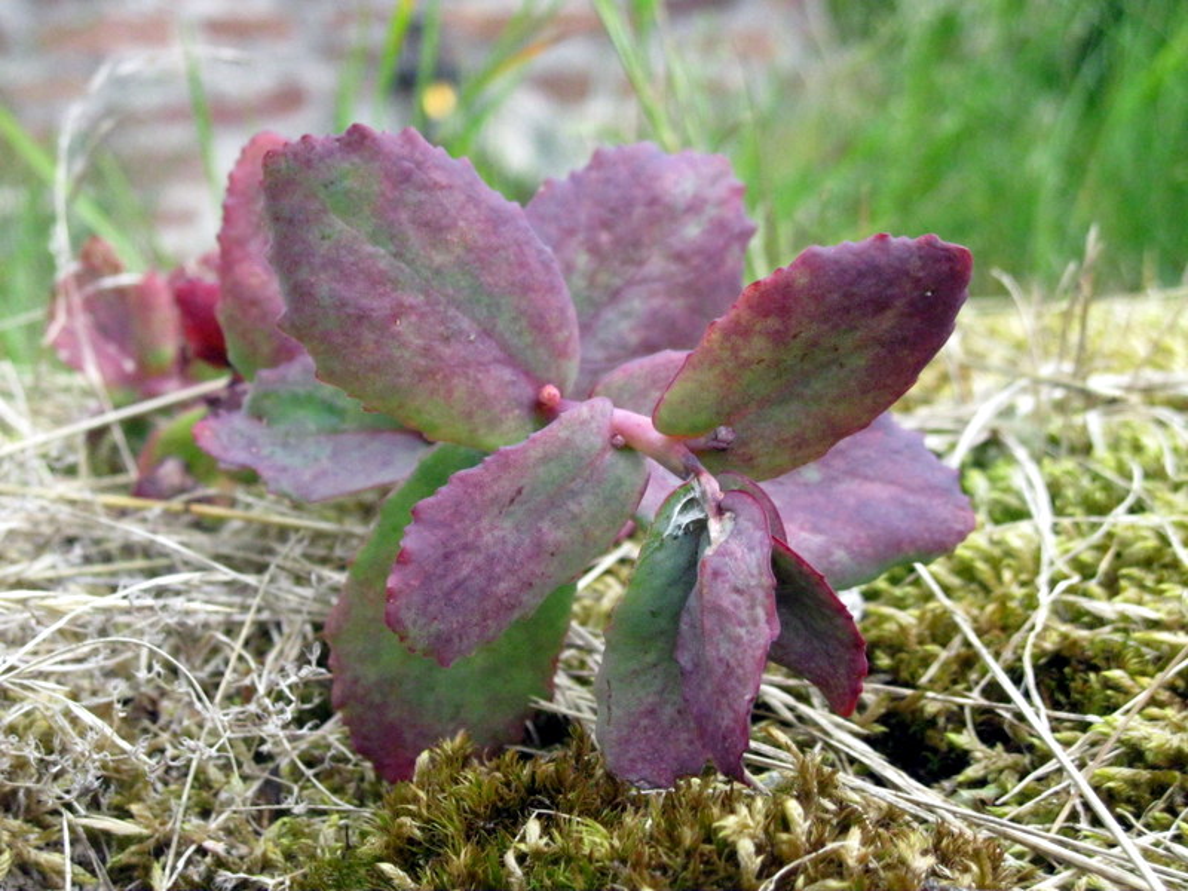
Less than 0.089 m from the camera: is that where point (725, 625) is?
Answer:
nope
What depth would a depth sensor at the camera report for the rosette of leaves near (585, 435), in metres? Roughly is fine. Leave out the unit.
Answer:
0.20
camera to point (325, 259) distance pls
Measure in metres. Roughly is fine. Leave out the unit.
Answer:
0.19
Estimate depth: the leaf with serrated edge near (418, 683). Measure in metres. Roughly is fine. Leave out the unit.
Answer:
0.21
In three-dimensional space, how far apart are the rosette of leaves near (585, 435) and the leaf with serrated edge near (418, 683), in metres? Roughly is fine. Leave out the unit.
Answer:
0.04
